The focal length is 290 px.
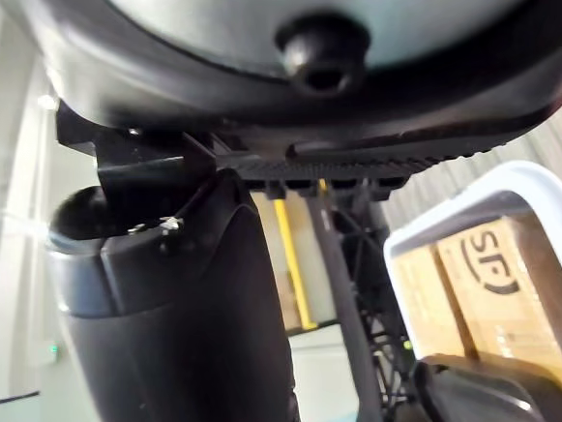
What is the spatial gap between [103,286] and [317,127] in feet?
0.16

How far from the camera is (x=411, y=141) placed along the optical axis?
65mm

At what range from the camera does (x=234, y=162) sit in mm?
79

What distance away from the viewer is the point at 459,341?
0.39 m

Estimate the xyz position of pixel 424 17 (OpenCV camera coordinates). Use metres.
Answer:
(0.021, -0.029, 0.043)

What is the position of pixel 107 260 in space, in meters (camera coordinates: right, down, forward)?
(-0.029, 0.008, 0.049)

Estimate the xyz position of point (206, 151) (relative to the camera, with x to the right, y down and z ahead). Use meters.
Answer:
(-0.016, -0.013, 0.064)

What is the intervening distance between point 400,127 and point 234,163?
4.3 centimetres

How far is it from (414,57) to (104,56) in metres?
0.05

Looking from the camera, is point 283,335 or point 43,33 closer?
point 43,33

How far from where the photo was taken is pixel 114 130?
62 millimetres

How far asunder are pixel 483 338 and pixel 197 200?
0.43 m

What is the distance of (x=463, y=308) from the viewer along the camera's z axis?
372 millimetres

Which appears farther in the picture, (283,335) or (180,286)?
(283,335)

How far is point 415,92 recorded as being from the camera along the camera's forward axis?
5.2 cm

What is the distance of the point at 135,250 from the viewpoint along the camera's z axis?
50mm

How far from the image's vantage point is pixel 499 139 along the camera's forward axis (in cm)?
6.1

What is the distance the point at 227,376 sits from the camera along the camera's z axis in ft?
0.19

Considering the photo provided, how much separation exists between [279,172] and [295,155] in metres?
0.01
